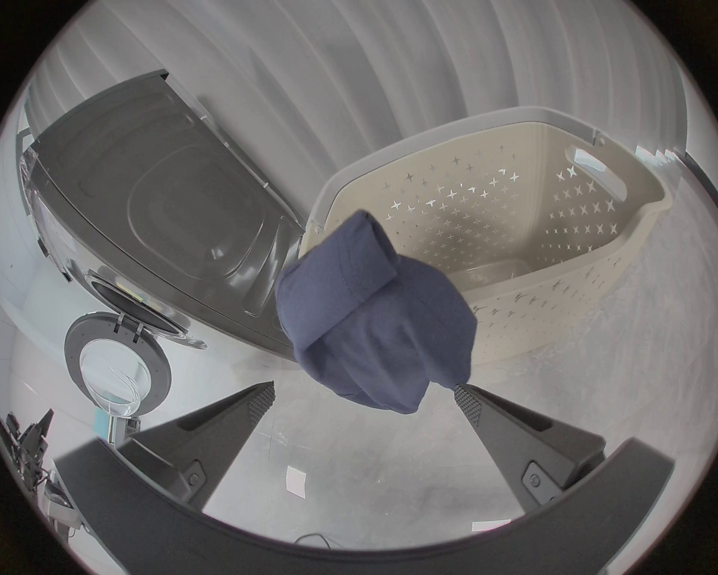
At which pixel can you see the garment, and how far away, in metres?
[374, 322], 0.106 metres

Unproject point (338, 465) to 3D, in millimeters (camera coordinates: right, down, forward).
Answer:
(-51, 431, 362)

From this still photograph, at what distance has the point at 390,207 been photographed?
1.102 feet

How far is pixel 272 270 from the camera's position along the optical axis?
17.51 inches

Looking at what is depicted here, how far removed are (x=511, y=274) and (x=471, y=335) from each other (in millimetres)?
425

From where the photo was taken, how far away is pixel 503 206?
1.003 ft

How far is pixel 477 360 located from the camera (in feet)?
1.044

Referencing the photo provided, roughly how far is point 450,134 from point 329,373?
13.62 inches

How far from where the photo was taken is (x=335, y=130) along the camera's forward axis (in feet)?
1.614

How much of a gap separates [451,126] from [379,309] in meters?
0.301

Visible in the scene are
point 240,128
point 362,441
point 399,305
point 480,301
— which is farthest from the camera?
point 240,128

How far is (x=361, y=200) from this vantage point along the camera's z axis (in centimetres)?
31.2

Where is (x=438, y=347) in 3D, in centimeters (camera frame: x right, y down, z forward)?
(4.5, 3.4, 10.2)

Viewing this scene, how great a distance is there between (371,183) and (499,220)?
0.271 meters

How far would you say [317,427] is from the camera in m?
0.443

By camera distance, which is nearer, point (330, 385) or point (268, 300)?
point (330, 385)

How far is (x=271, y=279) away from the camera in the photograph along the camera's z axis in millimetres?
437
